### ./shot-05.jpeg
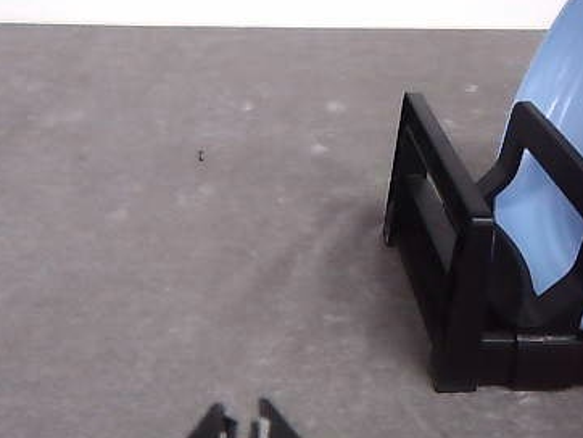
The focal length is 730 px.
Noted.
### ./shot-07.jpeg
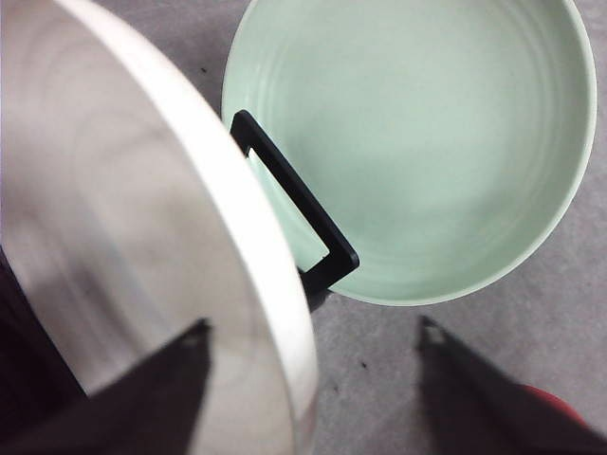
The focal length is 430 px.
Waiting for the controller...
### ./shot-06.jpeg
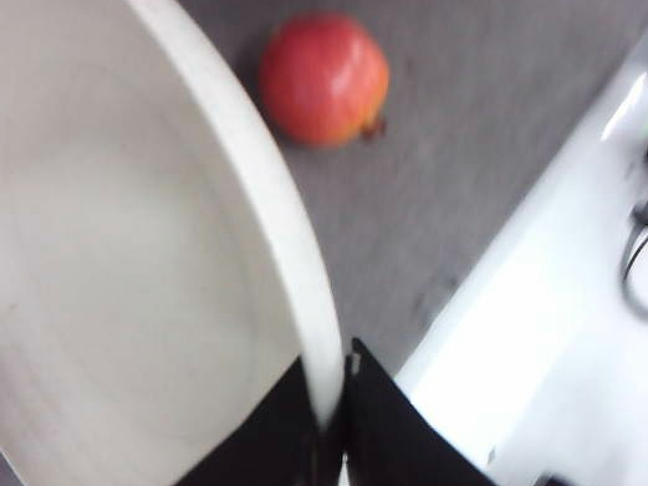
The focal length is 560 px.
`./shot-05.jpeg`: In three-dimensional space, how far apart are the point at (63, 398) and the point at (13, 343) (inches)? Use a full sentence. Going straight from the point at (63, 398) to the point at (13, 343) covers 1.7 inches.
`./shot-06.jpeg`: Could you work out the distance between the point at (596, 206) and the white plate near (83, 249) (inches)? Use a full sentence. distance from the point at (596, 206) to the white plate near (83, 249) is roughly 14.6 inches
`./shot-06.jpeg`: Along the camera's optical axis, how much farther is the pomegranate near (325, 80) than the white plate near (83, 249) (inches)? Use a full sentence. The range offset of the pomegranate near (325, 80) beyond the white plate near (83, 249) is 5.9 inches.
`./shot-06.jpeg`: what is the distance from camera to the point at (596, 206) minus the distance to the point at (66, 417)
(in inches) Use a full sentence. The camera's distance to the point at (596, 206) is greater than its distance to the point at (66, 417) by 8.5 inches.
